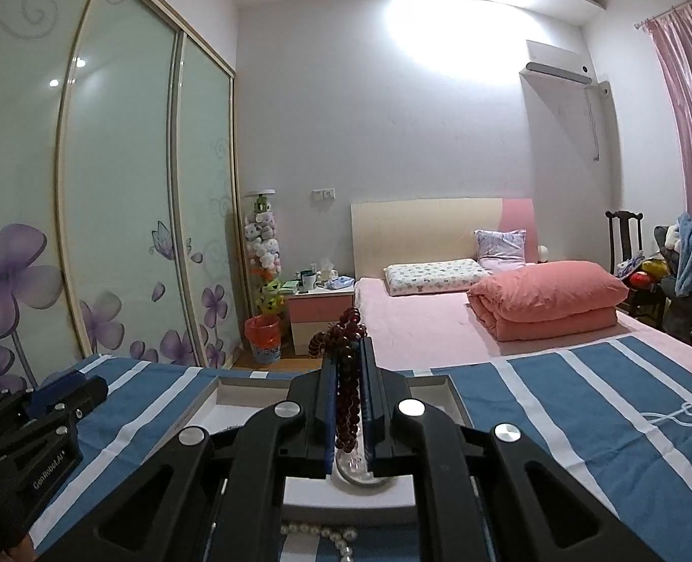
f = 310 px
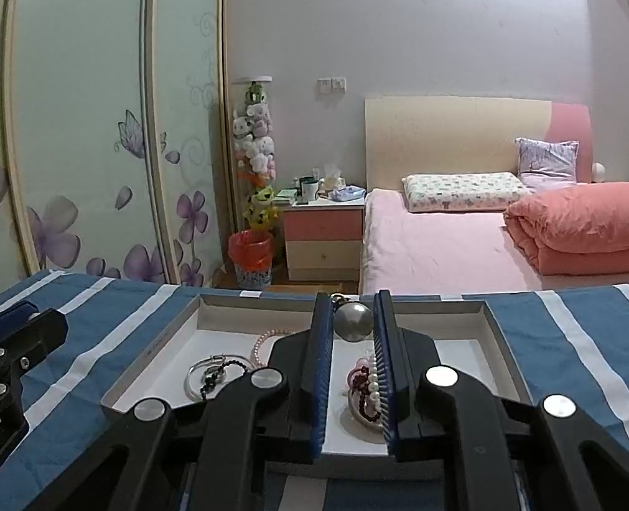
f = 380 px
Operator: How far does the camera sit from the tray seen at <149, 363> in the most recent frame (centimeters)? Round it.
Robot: 33 centimetres
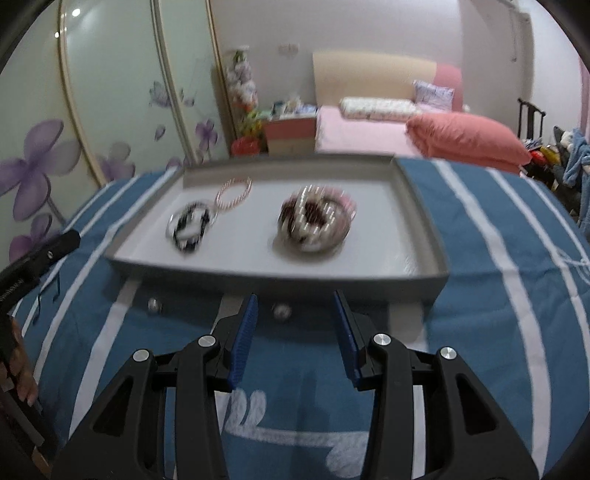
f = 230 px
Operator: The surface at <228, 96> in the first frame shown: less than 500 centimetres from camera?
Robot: yes
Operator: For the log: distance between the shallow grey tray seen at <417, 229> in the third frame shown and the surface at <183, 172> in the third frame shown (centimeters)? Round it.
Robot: 34 centimetres
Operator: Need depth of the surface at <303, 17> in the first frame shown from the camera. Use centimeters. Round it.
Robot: 193 centimetres
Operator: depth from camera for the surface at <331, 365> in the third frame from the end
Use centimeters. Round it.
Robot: 10 centimetres
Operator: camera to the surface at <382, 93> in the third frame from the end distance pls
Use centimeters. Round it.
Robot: 206 centimetres
